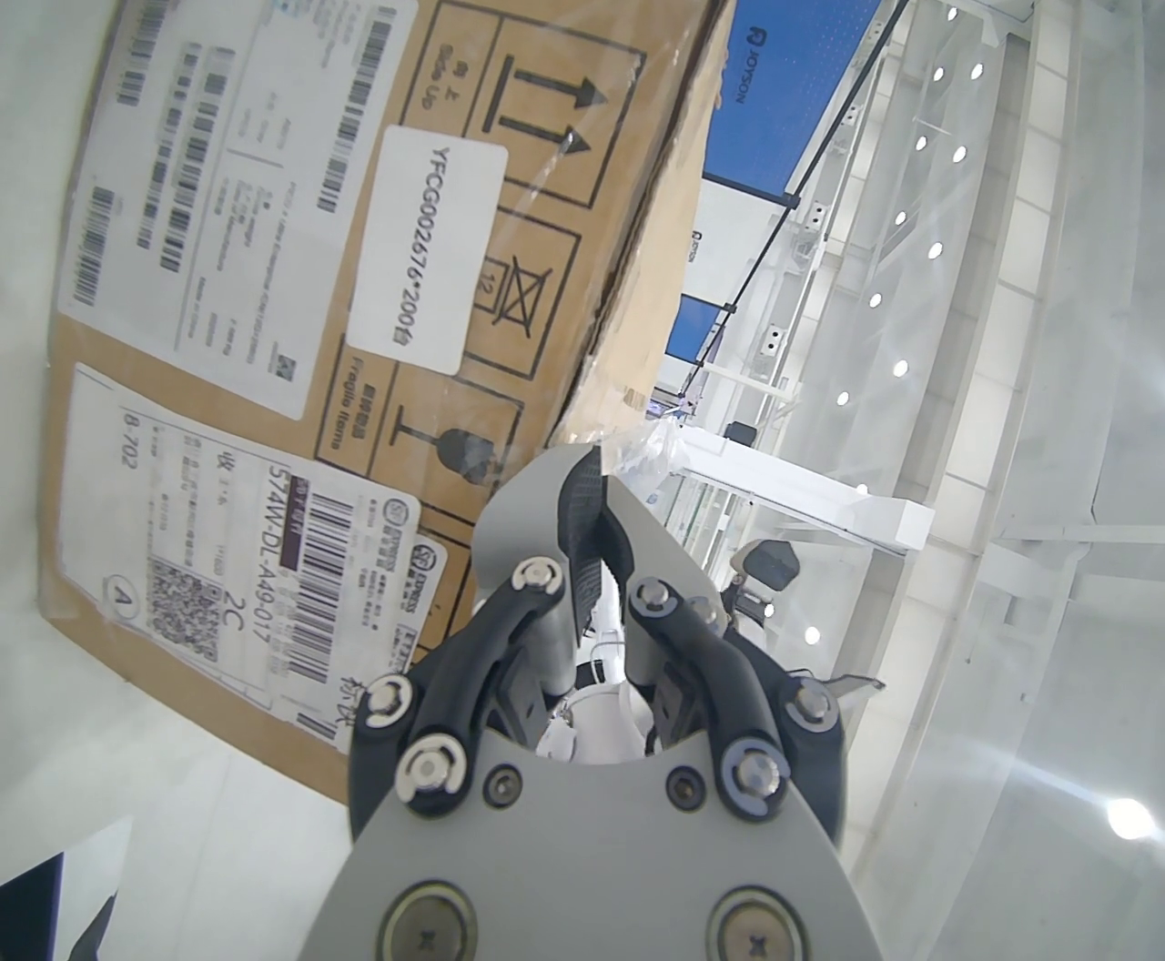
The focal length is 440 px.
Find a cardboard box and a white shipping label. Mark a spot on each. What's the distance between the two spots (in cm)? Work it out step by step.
Cardboard box: pixel (228, 261), depth ≈ 10.3 cm
White shipping label: pixel (439, 185), depth ≈ 9.3 cm
Offset in the image plane ≈ 5.8 cm
Depth offset = 10.3 - 9.3 = 1.0 cm
Total distance = √(offset in the image plane² + depth offset²) = √(5.8² + 1.0²) = 5.9 cm
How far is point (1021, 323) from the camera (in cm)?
427.3
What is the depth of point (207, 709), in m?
0.128
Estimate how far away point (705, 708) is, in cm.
6.8
